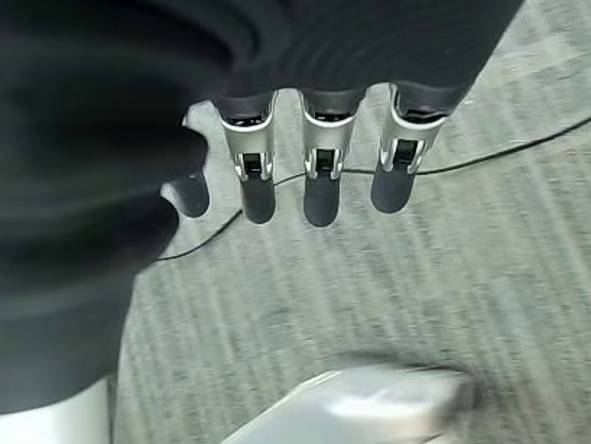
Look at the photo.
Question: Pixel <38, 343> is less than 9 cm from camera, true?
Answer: yes

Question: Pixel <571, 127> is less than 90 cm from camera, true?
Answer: yes

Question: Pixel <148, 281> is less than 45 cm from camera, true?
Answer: no

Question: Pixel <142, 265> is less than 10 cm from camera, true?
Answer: yes

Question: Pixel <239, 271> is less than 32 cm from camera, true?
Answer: no

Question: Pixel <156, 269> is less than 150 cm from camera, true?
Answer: yes

